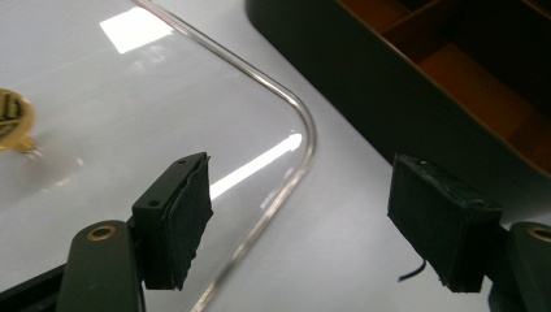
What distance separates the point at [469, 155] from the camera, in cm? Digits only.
12.8
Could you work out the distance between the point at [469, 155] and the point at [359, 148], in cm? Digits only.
6.3
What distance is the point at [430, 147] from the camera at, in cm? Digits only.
14.4
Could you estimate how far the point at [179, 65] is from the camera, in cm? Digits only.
19.2
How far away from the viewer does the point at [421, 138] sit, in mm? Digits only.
145
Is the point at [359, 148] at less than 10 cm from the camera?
No.
